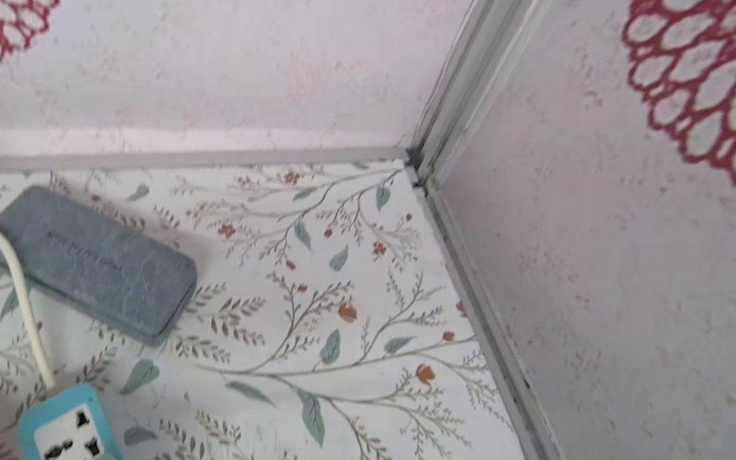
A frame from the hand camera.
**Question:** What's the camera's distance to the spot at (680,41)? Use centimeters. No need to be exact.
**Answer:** 36

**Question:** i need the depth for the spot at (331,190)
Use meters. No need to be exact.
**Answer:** 0.49

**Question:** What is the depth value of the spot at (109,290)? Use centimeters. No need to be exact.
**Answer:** 33

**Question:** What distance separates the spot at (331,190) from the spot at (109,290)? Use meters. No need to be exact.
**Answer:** 0.24

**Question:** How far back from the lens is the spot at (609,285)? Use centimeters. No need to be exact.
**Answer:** 41

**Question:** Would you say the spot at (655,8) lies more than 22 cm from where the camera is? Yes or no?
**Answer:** yes

